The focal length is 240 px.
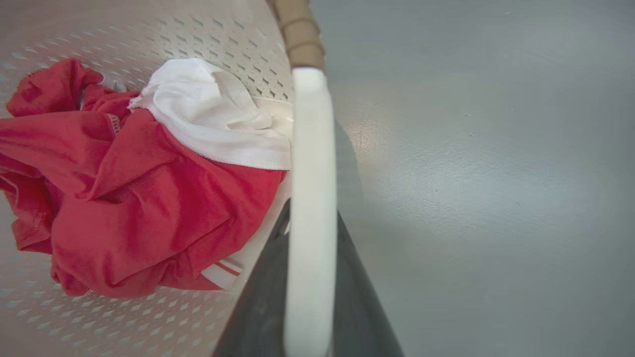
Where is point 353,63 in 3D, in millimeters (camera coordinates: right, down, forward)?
(32, -121, 217)

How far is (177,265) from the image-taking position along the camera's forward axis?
0.187 m

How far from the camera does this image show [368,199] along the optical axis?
22.0cm

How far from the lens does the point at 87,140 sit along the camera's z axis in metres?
0.147

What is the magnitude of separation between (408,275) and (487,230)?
0.245ft

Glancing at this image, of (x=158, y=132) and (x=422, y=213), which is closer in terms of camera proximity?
(x=158, y=132)

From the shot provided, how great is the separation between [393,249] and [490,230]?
7.9 centimetres

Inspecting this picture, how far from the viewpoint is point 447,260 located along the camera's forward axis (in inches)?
8.08

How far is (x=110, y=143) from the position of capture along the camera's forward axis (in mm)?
156

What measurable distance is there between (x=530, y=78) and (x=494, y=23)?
52mm

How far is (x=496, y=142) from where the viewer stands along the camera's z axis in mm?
192

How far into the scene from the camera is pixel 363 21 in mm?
213

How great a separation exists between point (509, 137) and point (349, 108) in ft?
0.432

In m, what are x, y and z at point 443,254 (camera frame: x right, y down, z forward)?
(0.107, 0.047, 0.206)

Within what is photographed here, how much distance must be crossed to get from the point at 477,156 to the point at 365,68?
121 millimetres

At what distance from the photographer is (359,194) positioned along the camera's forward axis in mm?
221

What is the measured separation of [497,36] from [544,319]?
0.761ft

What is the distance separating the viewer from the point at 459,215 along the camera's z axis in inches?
7.94

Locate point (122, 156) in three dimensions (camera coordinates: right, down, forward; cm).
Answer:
(-12.6, -2.7, 15.4)

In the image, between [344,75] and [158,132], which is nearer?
[158,132]
